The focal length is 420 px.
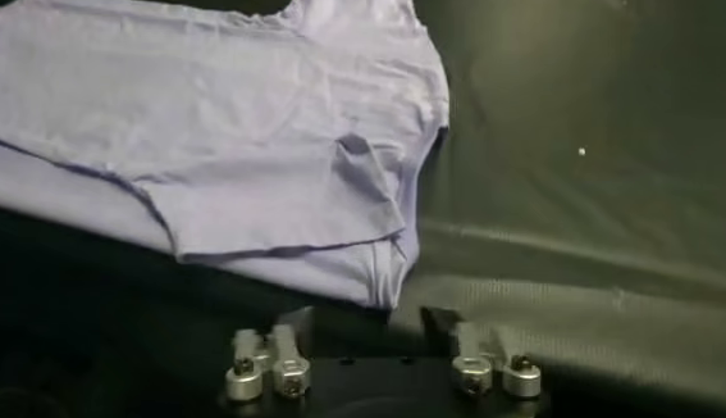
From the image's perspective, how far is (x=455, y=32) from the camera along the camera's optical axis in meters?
0.48

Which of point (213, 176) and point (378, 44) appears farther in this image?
point (378, 44)

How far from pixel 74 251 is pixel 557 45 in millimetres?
497

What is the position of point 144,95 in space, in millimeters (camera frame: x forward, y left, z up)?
(410, 217, 112)

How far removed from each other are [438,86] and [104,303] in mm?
335

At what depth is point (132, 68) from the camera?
0.44 m

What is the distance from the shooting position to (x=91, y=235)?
0.30 m

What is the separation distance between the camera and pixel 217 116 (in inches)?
15.21

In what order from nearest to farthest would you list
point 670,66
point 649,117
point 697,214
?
point 697,214
point 649,117
point 670,66

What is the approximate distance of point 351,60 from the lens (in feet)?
1.44

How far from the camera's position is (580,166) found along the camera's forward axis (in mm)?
353

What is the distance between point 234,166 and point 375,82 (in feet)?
0.54

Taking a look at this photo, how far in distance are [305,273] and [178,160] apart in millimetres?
149

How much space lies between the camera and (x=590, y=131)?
379 mm

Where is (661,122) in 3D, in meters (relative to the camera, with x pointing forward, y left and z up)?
(0.385, -0.267, 0.077)

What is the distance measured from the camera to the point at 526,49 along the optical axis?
461 millimetres

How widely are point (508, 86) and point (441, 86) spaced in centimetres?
7.1

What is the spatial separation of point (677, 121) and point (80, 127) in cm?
54.2

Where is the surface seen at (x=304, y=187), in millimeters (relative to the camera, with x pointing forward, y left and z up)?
(329, 46, 16)

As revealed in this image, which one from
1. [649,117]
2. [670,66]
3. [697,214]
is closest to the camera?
[697,214]

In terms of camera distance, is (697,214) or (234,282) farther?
(697,214)

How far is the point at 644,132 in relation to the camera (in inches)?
14.84
